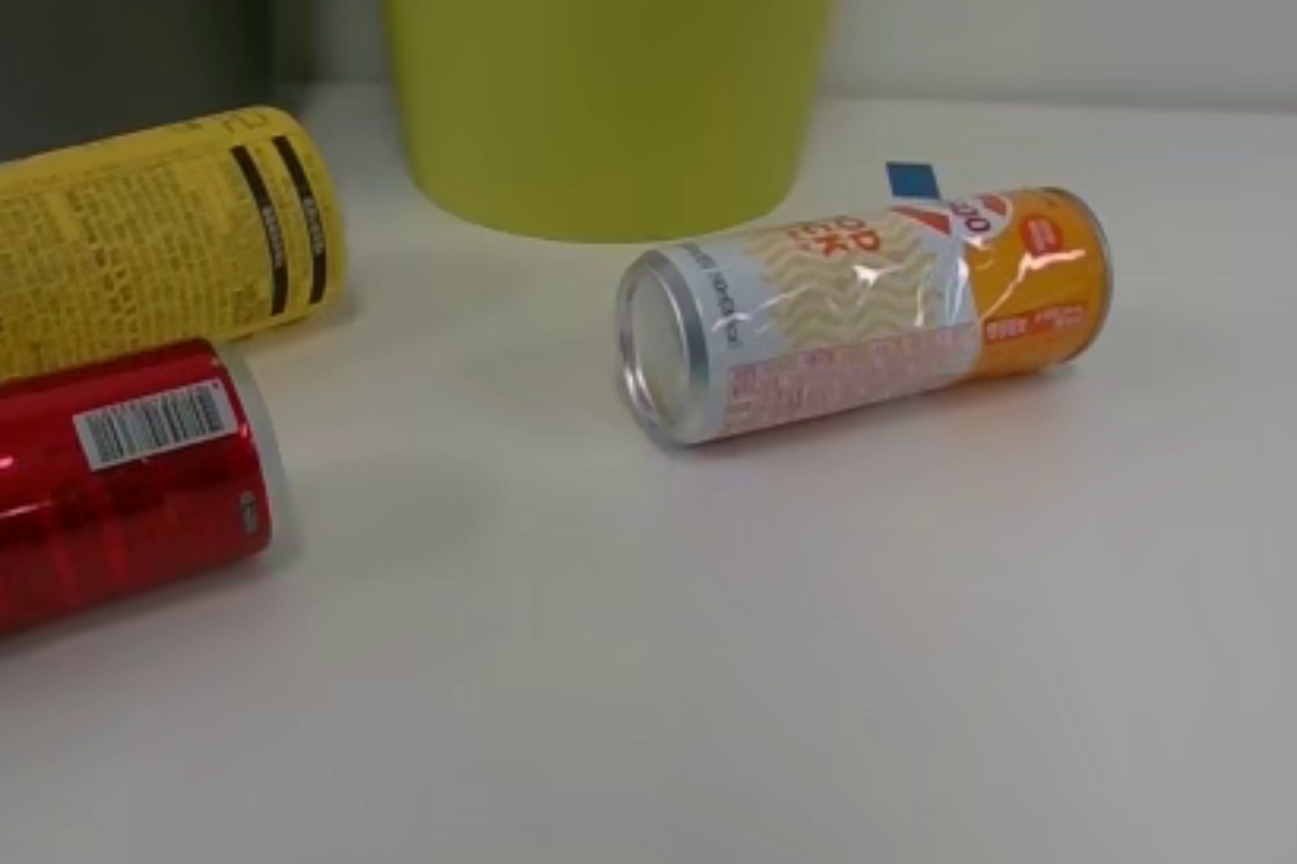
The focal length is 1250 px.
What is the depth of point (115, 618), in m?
0.28
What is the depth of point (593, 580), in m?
0.30
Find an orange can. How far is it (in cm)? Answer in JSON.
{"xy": [862, 311], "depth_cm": 32.3}
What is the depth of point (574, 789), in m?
0.25
